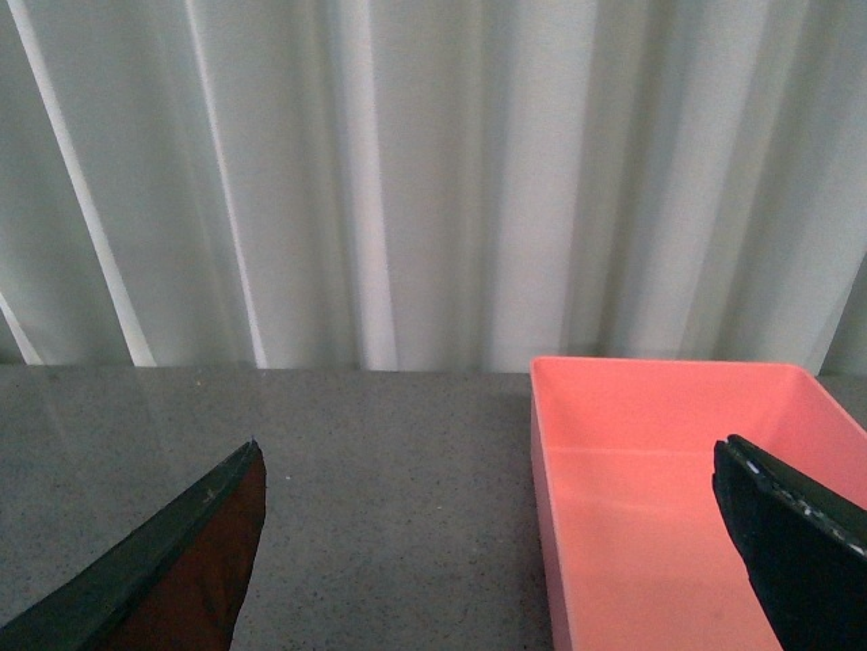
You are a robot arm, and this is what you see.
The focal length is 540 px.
### Determine the left-right offset of the whole pink plastic bin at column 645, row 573 from the fingertips.
A) left 16 cm
B) right 16 cm
B

### In the camera's picture, would you move the gripper up or down to point at the whole pink plastic bin?
A) down
B) up
A

### How far must the jaws travel forward to reach the level of the whole pink plastic bin?
A) 12 cm
B) 19 cm
C) 32 cm
D) 7 cm
B

